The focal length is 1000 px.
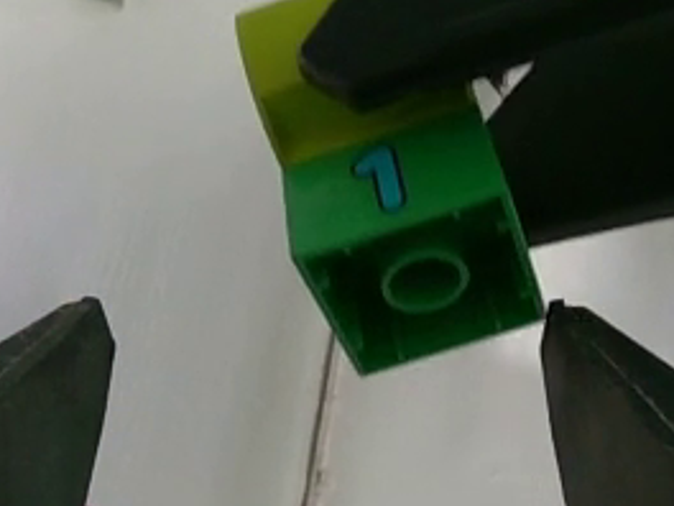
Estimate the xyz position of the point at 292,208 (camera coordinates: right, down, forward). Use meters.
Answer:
(-0.006, -0.007, 0.145)

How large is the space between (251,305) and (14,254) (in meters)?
0.116

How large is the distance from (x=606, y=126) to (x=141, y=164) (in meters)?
0.232

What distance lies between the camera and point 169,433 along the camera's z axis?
1.198 feet

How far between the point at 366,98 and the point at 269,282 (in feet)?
0.957

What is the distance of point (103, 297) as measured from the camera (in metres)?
0.349

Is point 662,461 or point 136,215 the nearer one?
point 662,461

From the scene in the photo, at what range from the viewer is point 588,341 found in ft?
0.417

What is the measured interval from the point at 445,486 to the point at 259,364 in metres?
0.150

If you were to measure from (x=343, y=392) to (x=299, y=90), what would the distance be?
0.317 metres

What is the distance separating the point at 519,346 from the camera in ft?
1.984

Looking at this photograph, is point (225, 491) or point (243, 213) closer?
point (225, 491)

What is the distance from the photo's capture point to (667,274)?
2.855 ft

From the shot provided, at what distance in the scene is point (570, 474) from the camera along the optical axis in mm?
135

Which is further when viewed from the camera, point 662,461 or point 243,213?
point 243,213

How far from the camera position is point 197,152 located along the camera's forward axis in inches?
15.76

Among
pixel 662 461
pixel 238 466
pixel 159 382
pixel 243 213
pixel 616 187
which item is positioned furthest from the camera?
pixel 243 213

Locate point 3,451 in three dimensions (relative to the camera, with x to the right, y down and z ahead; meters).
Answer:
(-0.036, 0.022, 0.111)

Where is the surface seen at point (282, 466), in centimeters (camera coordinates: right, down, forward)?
(-2.2, 8.7, 41.4)

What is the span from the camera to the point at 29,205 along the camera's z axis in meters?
0.329

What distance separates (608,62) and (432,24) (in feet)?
0.193

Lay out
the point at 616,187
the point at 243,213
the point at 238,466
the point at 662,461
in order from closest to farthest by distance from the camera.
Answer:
the point at 662,461 < the point at 616,187 < the point at 238,466 < the point at 243,213

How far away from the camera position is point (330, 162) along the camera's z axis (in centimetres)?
14.8
